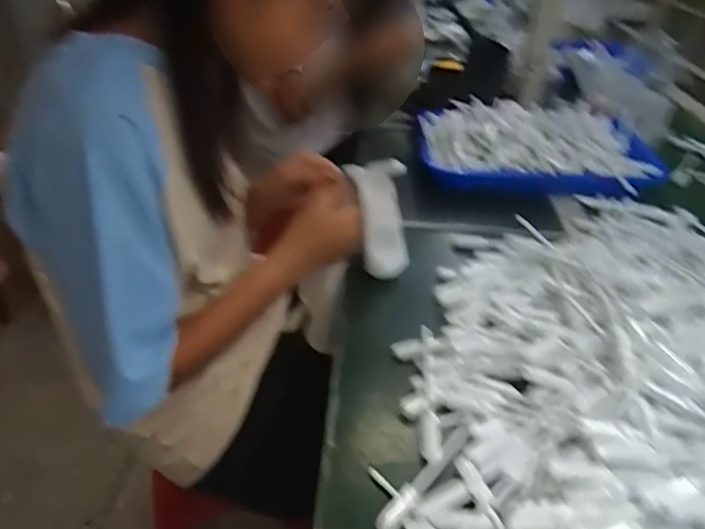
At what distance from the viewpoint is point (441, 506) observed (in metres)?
0.41

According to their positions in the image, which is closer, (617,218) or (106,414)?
(106,414)

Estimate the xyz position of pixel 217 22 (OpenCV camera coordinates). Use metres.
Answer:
(-0.139, -0.250, 0.576)

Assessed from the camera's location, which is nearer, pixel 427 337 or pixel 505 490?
pixel 505 490

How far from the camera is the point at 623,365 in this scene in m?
0.47

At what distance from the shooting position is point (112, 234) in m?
0.53

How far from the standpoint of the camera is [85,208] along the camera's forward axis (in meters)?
0.50

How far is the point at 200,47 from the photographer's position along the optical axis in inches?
23.76

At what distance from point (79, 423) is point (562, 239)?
1.27 meters

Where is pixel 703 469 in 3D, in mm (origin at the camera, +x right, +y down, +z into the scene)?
(258, 151, 409)

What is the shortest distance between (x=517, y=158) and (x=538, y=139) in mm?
42

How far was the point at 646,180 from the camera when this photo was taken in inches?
32.72

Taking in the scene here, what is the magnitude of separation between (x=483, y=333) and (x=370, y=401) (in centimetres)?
21.1

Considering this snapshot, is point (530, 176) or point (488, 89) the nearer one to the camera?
point (530, 176)

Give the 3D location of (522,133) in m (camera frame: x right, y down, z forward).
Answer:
(0.268, -0.207, 0.879)

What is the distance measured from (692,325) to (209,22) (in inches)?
22.09

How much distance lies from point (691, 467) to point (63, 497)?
1.50m

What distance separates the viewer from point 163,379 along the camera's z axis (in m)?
0.57

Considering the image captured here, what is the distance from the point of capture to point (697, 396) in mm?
449

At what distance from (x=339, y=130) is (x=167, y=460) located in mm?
951

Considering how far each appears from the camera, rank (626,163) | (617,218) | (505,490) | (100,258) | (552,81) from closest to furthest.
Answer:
(505,490), (100,258), (617,218), (626,163), (552,81)

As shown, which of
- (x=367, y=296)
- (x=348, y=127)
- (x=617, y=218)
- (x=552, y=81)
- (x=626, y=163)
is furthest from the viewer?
(x=348, y=127)

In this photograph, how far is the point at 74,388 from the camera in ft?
4.71
